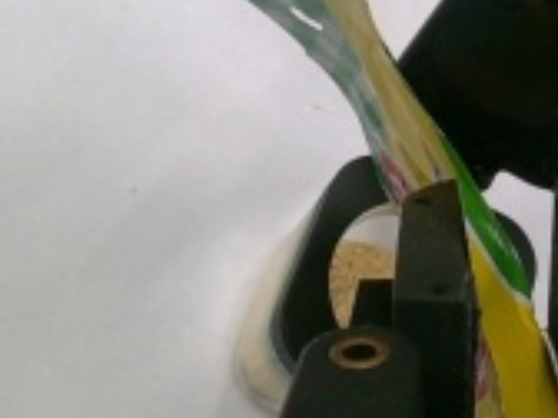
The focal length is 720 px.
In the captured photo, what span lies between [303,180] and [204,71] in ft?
0.20

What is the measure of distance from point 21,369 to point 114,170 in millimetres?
78

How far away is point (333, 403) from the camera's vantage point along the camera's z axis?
0.217 ft

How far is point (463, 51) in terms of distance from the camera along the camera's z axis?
18.7 cm

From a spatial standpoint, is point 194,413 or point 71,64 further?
point 71,64

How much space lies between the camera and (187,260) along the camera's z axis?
0.29 m

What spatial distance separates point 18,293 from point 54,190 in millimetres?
39

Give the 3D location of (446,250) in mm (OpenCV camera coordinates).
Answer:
(21, 5, 88)

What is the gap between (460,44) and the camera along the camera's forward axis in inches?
7.30

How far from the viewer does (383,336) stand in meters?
0.07

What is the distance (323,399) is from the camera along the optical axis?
0.219 feet

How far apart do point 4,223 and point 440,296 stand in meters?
0.23

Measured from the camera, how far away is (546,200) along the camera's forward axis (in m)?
0.34

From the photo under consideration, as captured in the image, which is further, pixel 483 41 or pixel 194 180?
pixel 194 180

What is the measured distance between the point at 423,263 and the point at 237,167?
0.729 feet

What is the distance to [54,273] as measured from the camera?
0.903 feet

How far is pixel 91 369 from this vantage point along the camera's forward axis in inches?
10.52

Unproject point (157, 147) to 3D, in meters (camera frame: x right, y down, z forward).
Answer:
(-0.045, -0.024, 0.299)

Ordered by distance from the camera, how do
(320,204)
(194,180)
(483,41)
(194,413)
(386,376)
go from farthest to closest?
(194,180), (194,413), (320,204), (483,41), (386,376)

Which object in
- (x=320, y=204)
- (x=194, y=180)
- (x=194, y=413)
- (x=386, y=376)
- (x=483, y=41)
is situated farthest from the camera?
(x=194, y=180)

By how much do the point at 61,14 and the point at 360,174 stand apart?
15.2cm

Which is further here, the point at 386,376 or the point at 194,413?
the point at 194,413

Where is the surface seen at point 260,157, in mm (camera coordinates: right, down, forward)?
(-6, -21, 307)
